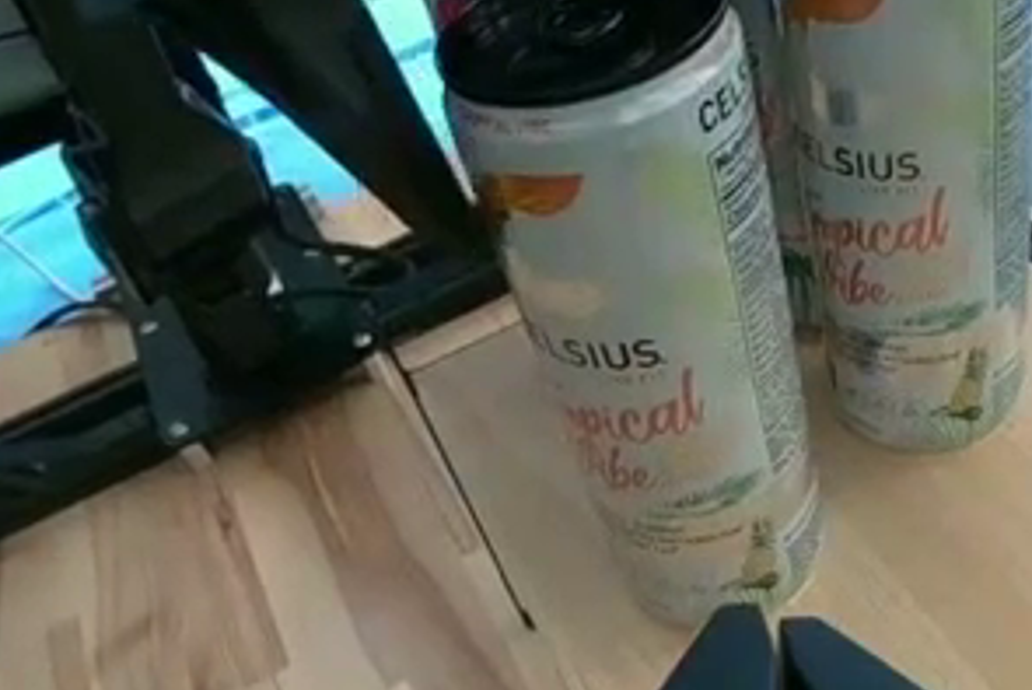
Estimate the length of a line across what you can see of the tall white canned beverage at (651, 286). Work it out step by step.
Actual span ≈ 5.1 cm
Endpoints: (526, 316), (774, 257)
Apparent span = √((774 - 526)² + (316 - 257)²) = 255 px
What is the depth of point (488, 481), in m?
0.352
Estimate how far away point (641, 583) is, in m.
0.289
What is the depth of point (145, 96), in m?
0.500
